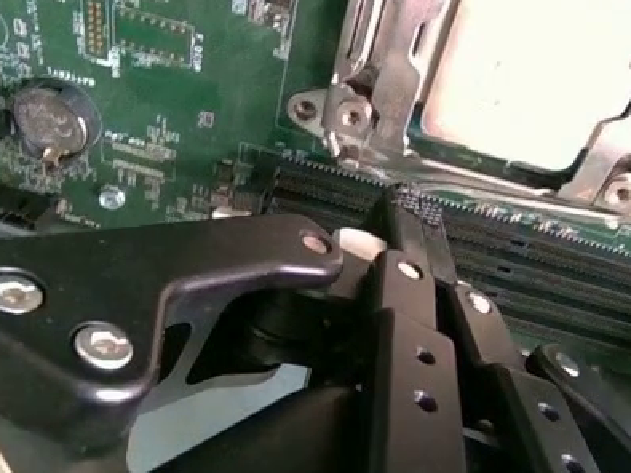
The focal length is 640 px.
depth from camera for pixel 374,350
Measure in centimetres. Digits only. 9.4
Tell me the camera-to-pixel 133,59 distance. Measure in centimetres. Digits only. 16.5
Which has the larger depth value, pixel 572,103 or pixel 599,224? pixel 599,224
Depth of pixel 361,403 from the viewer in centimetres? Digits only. 8.7
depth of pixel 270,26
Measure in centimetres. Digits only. 15.2
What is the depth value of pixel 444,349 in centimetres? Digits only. 9.9
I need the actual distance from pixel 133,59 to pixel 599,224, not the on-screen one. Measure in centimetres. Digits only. 12.9
